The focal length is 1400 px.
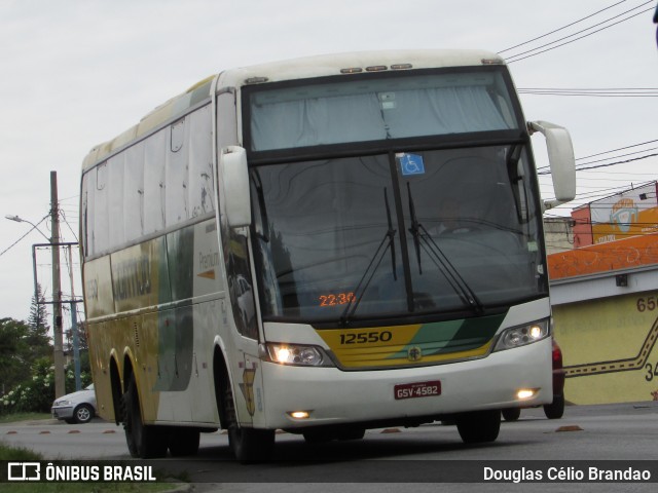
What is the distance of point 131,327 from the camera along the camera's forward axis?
1795 centimetres

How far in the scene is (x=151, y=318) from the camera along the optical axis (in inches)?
663

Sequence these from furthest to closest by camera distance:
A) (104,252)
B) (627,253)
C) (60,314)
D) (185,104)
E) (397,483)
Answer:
(60,314) → (627,253) → (104,252) → (185,104) → (397,483)

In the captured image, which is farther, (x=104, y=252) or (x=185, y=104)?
(x=104, y=252)

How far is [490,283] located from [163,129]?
17.1ft

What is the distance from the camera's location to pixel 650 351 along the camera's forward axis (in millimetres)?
36062

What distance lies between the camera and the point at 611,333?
38.1 m

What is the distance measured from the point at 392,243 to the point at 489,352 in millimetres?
1315

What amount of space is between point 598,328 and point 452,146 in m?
26.7

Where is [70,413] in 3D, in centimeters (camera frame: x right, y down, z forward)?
(-853, 551, 4619)

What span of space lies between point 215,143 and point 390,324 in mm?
2670

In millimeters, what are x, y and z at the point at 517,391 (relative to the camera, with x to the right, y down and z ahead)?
(1705, 1314, 12648)

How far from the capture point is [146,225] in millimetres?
16875

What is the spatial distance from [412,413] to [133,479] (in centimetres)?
253

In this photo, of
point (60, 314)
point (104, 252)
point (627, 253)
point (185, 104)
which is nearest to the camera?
point (185, 104)

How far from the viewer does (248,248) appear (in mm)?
12688

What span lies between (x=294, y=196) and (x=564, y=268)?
94.2 ft

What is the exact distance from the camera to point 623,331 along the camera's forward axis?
37375mm

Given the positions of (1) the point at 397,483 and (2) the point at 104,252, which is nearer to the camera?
(1) the point at 397,483

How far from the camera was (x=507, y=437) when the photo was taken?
1541 cm

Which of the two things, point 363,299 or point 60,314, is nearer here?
point 363,299

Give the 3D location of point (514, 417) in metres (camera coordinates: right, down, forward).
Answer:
(2.96, 2.73, 22.33)

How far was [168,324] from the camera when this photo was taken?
16.1 metres
